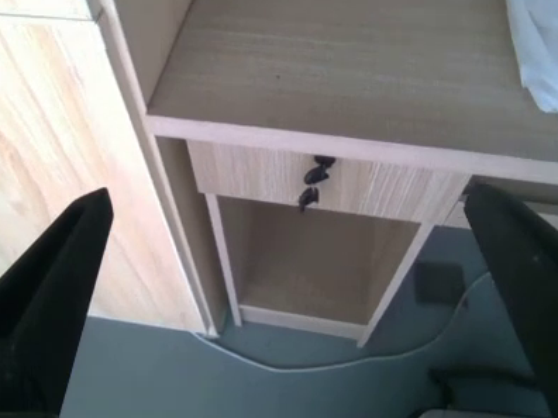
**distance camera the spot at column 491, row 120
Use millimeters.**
441

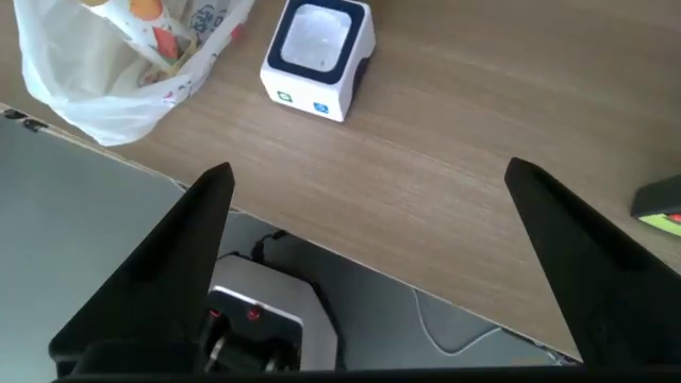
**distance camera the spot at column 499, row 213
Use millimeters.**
366

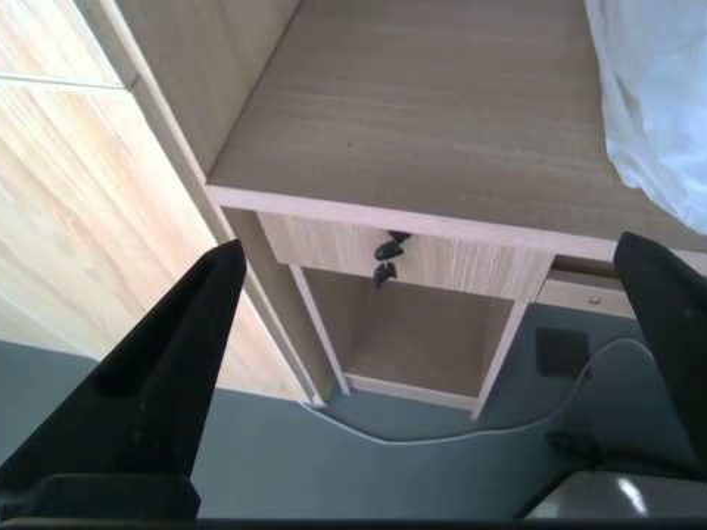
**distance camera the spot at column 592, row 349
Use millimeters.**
1037

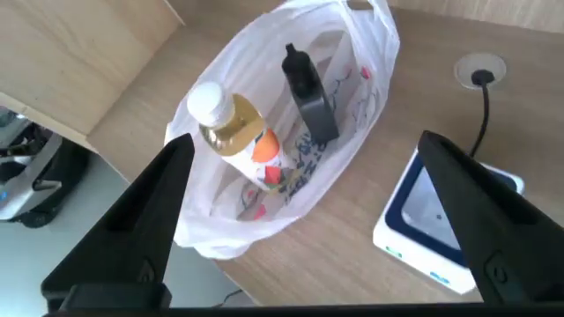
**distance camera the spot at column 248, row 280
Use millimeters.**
360

